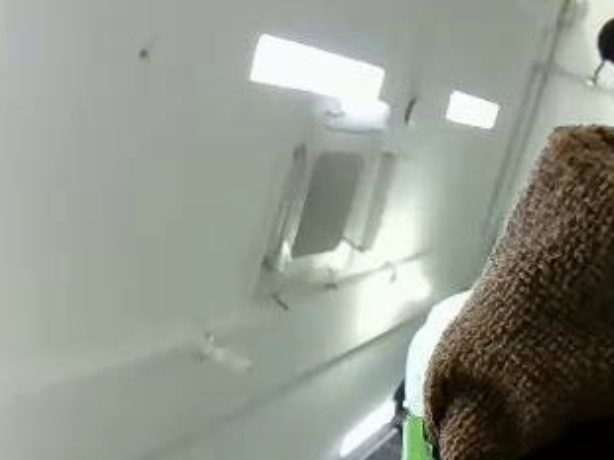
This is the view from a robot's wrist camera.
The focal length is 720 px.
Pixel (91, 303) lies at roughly 2.22 m from the camera.
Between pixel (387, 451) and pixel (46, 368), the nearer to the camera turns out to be pixel (46, 368).
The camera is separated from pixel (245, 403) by 3.26 m.
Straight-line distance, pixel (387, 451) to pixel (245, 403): 2.18 m.
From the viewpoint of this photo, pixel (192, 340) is 2.76 m away.
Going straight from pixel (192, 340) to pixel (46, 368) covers 0.73 m.
